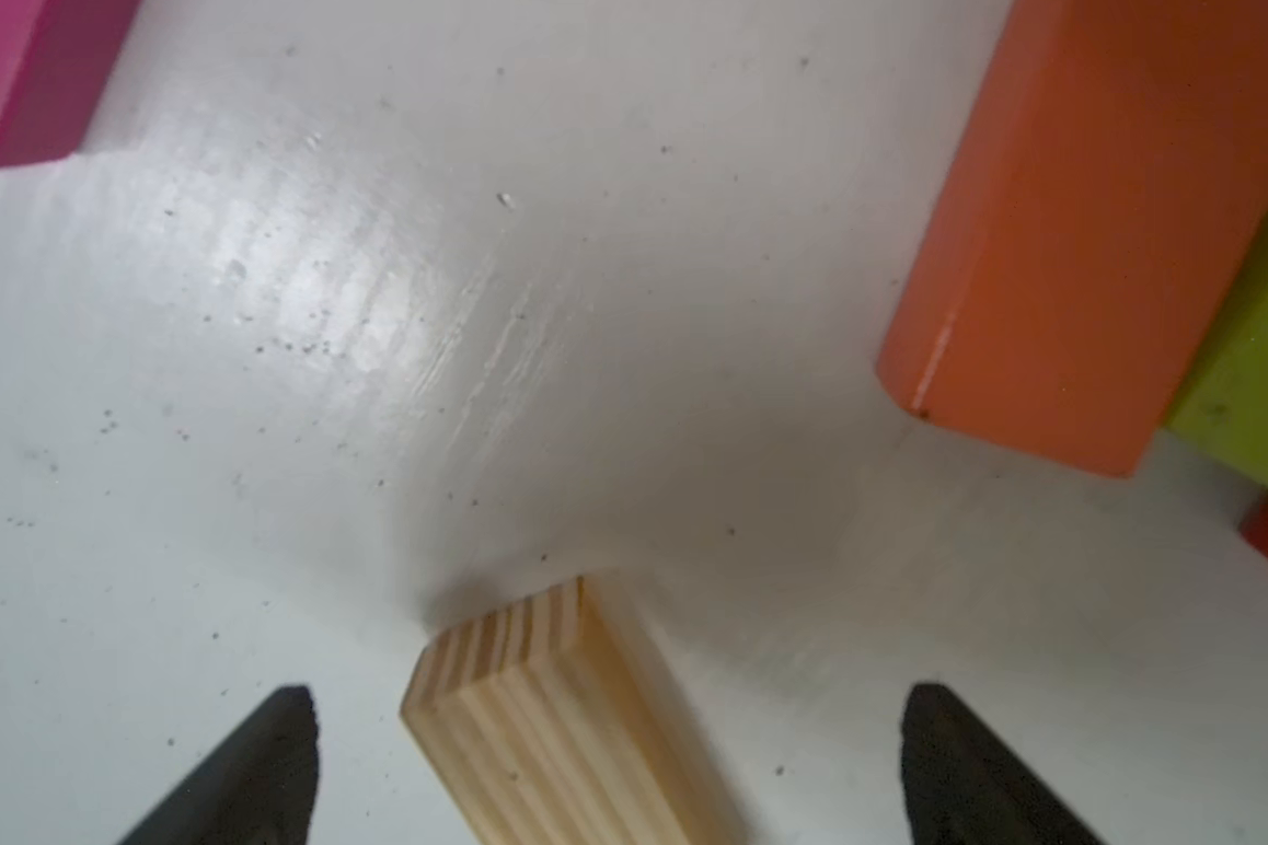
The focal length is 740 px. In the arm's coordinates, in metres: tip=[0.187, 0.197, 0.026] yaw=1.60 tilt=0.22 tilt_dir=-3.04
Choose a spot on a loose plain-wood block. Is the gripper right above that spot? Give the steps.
Loose plain-wood block: pixel (579, 775)
Going straight down, the gripper lands at: (608, 666)
Error right in the picture ≈ -0.004 m
Error up in the picture ≈ -0.016 m
Picture right, in the arm's axes = (cos(yaw), sin(yaw)) = (cos(1.60), sin(1.60)) = (-0.029, 1.000)
Picture up, in the arm's axes = (-sin(yaw), cos(yaw)) = (-1.000, -0.029)
Move = error right × picture right + error up × picture up = -0.004 × (-0.029, 1.000) + (-0.016) × (-1.000, -0.029) = (0.016, -0.004) m
Target = tip + move = (0.187, 0.197) + (0.016, -0.004) = (0.203, 0.193) m
Distance to move = √(0.016² + (-0.004)²) = 0.016 m
Lined up (within 0.02 m)? 0.016 < 0.02, so yes
